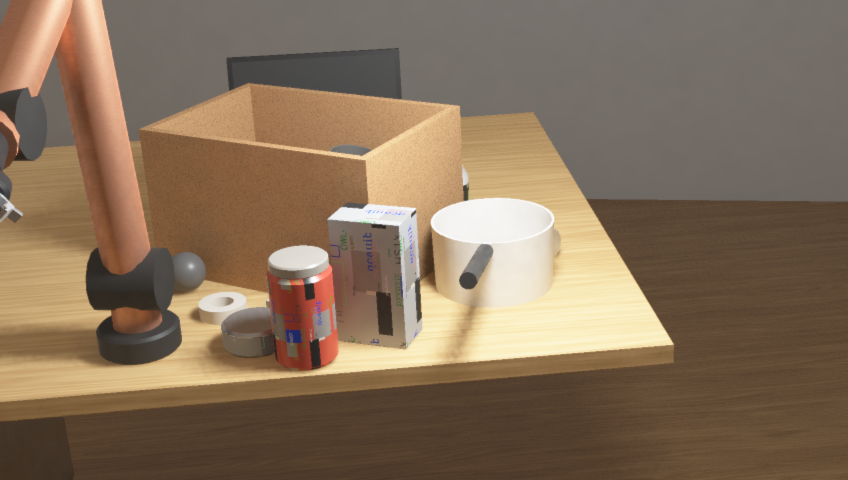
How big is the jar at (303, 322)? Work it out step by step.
Physical span ≈ 15.3 cm
Edges: (296, 246), (308, 369)
Apparent span = √((308 - 296)² + (369 - 246)²) = 124 px
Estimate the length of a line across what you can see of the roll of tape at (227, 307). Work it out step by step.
Physical span ≈ 6.4 cm
Edges: (199, 312), (246, 304)
Apparent span = √((246 - 199)² + (312 - 304)²) = 48 px
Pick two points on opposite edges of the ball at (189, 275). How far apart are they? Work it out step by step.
Physical span ≈ 5.5 cm
Edges: (188, 252), (190, 290)
Apparent span = √((190 - 188)² + (290 - 252)²) = 38 px
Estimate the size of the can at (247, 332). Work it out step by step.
Physical span ≈ 6.3 cm
Edges: (222, 336), (271, 330)
Apparent span = √((271 - 222)² + (336 - 330)²) = 49 px
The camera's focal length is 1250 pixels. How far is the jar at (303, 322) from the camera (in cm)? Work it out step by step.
Depth = focal length · physical span / apparent span = 1250 · 15.3 / 124 = 154.2 cm
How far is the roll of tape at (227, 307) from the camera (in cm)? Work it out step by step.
Depth = focal length · physical span / apparent span = 1250 · 6.4 / 48 = 166.7 cm
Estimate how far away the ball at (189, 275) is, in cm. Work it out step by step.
Depth = focal length · physical span / apparent span = 1250 · 5.5 / 38 = 180.9 cm
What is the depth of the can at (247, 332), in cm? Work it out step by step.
Depth = focal length · physical span / apparent span = 1250 · 6.3 / 49 = 160.7 cm
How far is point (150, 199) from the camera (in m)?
1.818
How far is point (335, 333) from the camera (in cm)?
155.6
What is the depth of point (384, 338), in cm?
159.1
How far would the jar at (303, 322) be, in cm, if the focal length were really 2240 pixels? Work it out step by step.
Depth = focal length · physical span / apparent span = 2240 · 15.3 / 124 = 276.4 cm
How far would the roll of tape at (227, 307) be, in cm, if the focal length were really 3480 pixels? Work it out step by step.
Depth = focal length · physical span / apparent span = 3480 · 6.4 / 48 = 464.0 cm
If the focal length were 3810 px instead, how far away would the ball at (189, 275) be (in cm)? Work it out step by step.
Depth = focal length · physical span / apparent span = 3810 · 5.5 / 38 = 551.4 cm
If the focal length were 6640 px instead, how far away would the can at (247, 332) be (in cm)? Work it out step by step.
Depth = focal length · physical span / apparent span = 6640 · 6.3 / 49 = 853.7 cm
